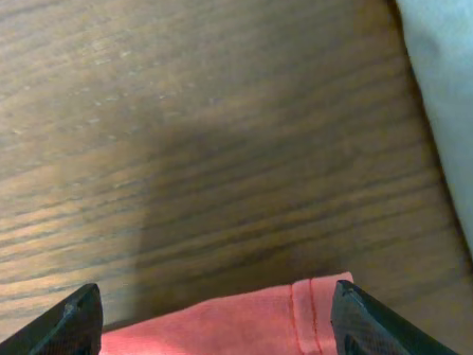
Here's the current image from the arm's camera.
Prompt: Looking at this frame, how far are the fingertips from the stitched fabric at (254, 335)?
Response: 2.4 cm from the fingertips.

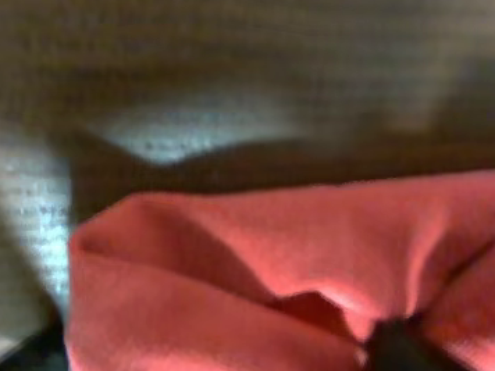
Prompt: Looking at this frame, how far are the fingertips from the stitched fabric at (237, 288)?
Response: 2.6 cm from the fingertips.

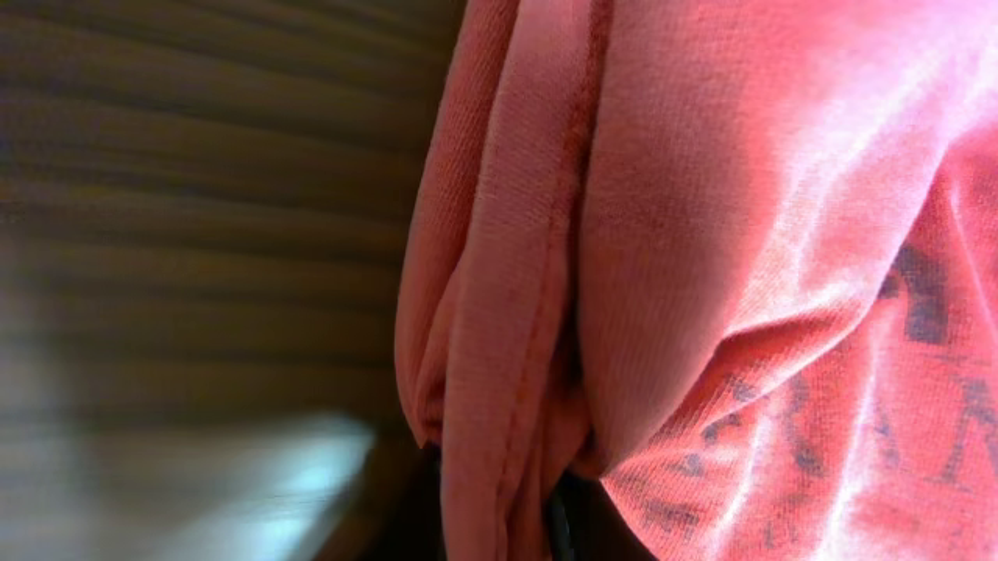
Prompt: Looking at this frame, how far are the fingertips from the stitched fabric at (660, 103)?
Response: 7.5 cm from the fingertips.

